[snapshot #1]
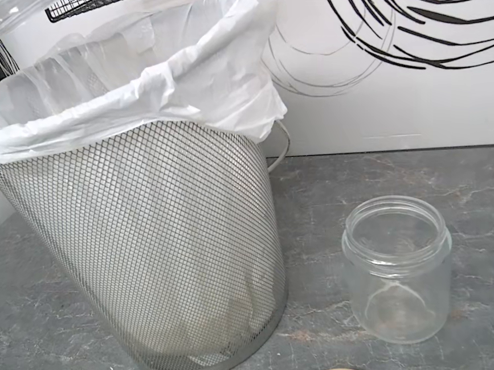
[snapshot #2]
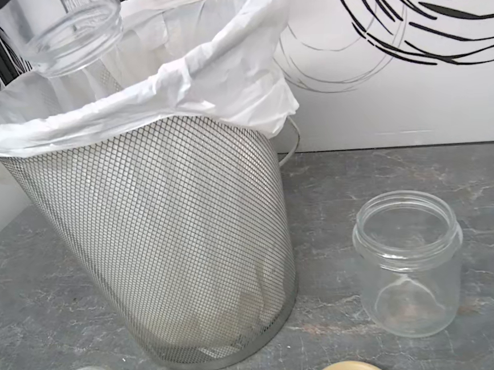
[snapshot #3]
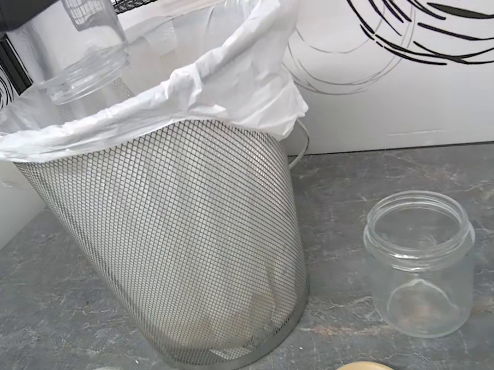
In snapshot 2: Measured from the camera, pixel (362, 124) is 0.654 metres away.
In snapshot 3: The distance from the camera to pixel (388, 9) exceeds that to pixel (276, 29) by 0.274 metres.
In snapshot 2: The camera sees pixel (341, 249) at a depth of 0.479 metres.
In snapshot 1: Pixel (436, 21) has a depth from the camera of 0.537 metres.
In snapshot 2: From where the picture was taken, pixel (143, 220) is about 0.274 metres away.
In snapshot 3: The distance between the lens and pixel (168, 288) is 0.323 metres.
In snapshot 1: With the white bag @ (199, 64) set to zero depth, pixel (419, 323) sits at 0.113 metres.
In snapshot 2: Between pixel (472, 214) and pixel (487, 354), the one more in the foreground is pixel (487, 354).
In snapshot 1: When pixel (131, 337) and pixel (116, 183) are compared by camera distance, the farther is pixel (131, 337).
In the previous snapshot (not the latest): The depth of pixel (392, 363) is 0.353 metres.
